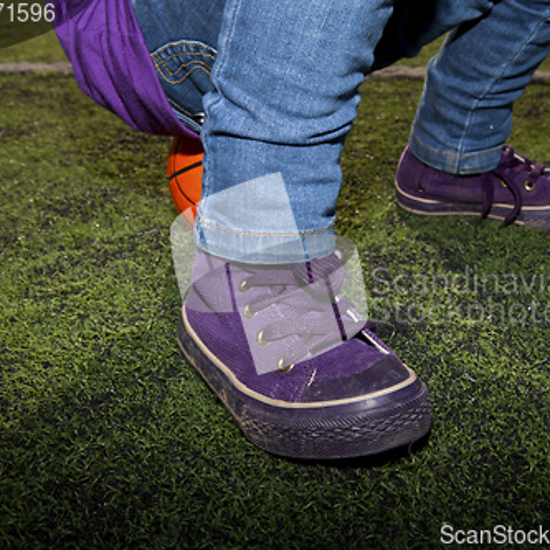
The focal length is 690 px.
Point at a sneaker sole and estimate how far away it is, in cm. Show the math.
Position in the image: (312, 420)
Edges: (184, 354), (421, 436)
Size in the image = sqrt((421 - 184)^2 + (436 - 354)^2) = 251 px
Physical size ≈ 14.3 cm
Depth = focal length * physical size / size in the image = 690 * 14.3 / 251 = 39.3 cm
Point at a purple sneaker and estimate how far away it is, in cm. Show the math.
Position in the image: (298, 359)
Edges: (192, 279), (410, 441)
Size in the image = sqrt((410 - 192)^2 + (441 - 279)^2) = 272 px
Physical size ≈ 16.2 cm
Depth = focal length * physical size / size in the image = 690 * 16.2 / 272 = 41.1 cm
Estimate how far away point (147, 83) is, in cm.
43.6
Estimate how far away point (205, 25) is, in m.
0.407
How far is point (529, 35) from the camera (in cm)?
56.5
